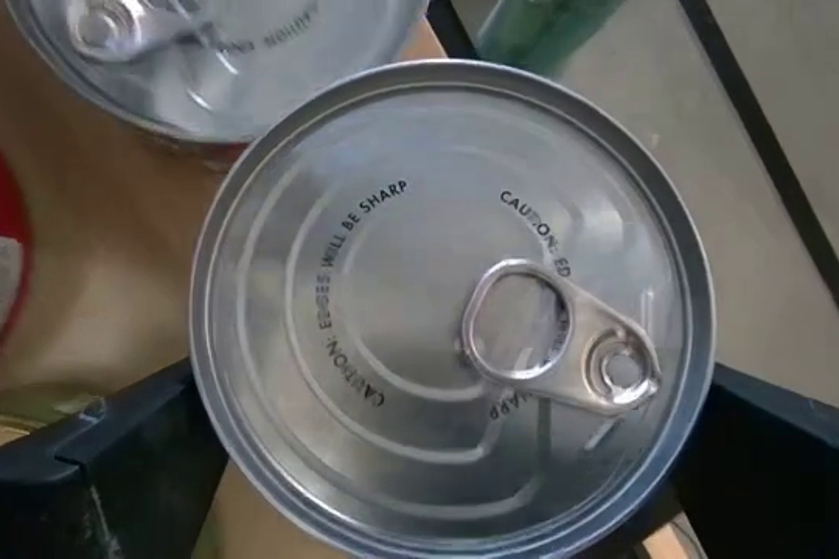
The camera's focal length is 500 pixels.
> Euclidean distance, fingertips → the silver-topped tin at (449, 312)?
It measures 3.3 cm.
